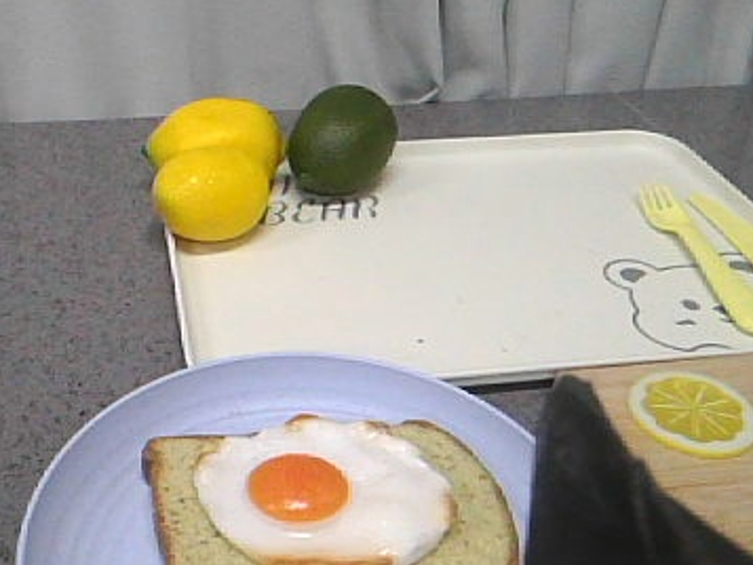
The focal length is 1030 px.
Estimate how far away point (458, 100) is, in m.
0.842
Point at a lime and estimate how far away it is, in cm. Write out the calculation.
Location: (344, 133)
Edge pixels: (324, 192), (359, 88)
Size in the image = sqrt((359 - 324)**2 + (192 - 88)**2) = 110 px
True size ~ 7.2 cm
Depth = focal length * true size / size in the image = 1030 * 7.2 / 110 = 67.4 cm
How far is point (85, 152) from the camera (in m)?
0.743
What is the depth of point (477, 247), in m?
0.634
